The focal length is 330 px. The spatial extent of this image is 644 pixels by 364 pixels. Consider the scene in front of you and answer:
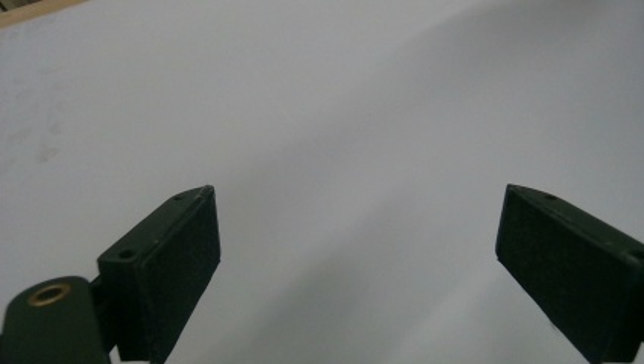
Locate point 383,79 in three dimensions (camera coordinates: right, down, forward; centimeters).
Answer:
(4.2, -7.1, 22.8)

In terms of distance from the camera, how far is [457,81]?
0.735ft

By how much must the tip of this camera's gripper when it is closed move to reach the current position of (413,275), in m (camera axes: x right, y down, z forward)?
(0.032, 0.035, 0.035)

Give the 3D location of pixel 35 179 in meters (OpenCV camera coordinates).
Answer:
(-0.165, -0.001, 0.188)

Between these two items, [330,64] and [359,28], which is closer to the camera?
[330,64]

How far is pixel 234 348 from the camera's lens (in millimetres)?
134

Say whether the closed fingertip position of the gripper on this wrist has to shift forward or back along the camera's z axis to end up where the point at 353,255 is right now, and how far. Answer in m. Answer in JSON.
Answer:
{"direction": "forward", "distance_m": 0.042}

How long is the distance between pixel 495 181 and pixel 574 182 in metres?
0.041

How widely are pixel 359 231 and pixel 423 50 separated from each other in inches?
6.26

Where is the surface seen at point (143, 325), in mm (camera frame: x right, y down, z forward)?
(-35, 28, 64)

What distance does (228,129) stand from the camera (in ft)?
0.673

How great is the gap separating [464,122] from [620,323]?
6.20 inches

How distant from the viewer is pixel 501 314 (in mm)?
137

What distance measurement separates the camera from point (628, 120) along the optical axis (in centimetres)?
19.8

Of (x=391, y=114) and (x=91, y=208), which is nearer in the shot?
(x=91, y=208)

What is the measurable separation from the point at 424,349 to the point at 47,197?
0.207 m

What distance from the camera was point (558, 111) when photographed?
0.205 metres

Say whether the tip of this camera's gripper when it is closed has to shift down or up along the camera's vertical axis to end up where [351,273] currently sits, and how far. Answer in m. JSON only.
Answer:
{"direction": "down", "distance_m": 0.034}

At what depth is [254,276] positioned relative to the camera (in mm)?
151

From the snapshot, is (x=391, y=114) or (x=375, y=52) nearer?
(x=391, y=114)

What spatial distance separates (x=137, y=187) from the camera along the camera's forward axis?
18.2 centimetres

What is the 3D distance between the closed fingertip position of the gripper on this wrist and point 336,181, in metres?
0.067

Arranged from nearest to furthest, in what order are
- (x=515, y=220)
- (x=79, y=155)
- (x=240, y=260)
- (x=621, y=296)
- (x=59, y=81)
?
1. (x=621, y=296)
2. (x=515, y=220)
3. (x=240, y=260)
4. (x=79, y=155)
5. (x=59, y=81)

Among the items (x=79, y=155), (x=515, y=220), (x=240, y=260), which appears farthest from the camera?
(x=79, y=155)

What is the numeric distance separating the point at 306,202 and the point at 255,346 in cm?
7.1

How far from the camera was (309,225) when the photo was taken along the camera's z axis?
16.5cm

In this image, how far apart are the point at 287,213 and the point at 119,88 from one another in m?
0.164
